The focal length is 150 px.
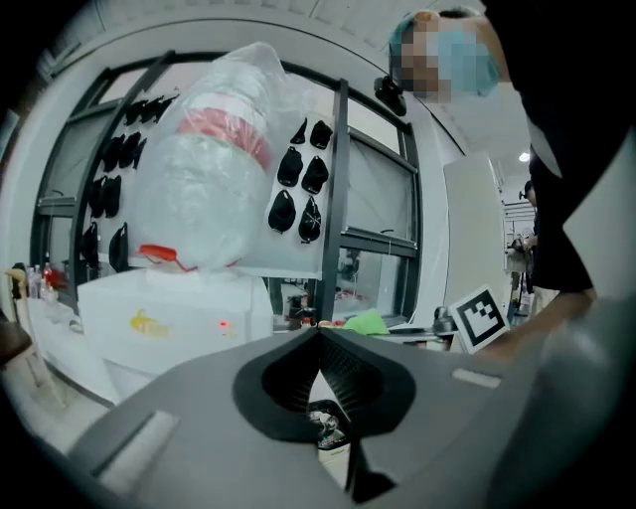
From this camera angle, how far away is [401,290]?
1.262 meters

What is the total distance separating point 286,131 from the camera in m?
0.295

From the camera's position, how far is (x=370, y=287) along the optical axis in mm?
1133

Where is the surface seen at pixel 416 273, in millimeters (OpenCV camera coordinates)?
(876, 175, 1185)

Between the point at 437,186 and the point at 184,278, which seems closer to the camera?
the point at 184,278

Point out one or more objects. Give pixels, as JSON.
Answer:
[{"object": "dispenser", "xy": [175, 319]}]

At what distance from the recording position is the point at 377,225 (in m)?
1.036

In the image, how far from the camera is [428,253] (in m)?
1.134

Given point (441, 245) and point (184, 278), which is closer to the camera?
point (184, 278)

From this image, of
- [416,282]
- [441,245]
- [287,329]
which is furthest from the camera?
[416,282]

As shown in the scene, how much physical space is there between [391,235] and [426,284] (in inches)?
22.10

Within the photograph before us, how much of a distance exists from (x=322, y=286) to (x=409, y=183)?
4.134ft

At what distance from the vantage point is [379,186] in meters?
1.046

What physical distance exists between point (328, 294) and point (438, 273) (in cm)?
94.5

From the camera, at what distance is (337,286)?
101.0cm

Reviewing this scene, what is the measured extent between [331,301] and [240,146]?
2.708 ft

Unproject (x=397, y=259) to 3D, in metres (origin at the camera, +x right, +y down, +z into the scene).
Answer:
(0.717, 0.052, 1.252)

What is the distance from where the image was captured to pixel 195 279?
185 mm
